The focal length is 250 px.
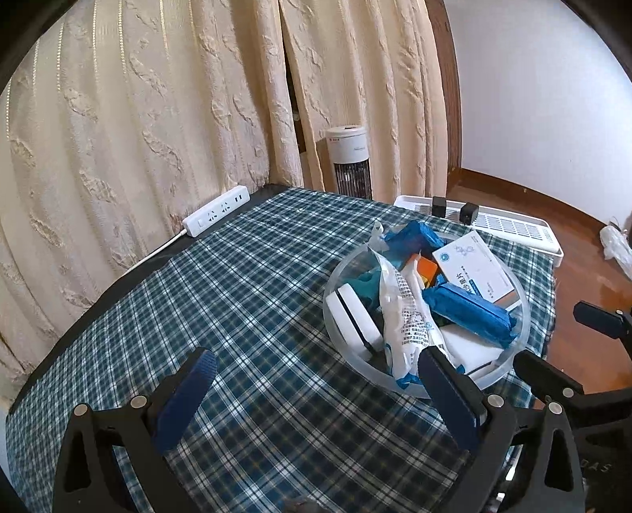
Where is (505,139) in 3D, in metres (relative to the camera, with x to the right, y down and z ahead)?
(1.772, -1.161, 1.628)

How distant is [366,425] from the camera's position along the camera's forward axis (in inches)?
6.63

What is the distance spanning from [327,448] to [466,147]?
2675 mm

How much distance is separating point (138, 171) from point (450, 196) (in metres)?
2.323

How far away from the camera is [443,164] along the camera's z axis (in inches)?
46.62

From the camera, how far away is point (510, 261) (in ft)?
0.892

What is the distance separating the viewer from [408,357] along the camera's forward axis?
0.157 meters

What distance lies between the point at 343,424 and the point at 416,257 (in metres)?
0.178

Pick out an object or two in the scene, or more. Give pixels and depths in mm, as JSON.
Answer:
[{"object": "blue plaid tablecloth", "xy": [236, 296], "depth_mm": 332}]

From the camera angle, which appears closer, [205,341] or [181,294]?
[205,341]

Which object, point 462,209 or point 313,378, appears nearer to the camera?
point 313,378

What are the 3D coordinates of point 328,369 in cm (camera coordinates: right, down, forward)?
(1.3, 10.9, 22.1)

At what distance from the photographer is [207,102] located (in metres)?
0.432

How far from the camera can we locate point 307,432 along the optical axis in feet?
0.565

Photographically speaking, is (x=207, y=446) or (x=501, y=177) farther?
(x=501, y=177)

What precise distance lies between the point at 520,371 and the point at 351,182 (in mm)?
704

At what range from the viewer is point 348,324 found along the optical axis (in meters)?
0.207

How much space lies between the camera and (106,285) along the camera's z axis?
1.366 ft
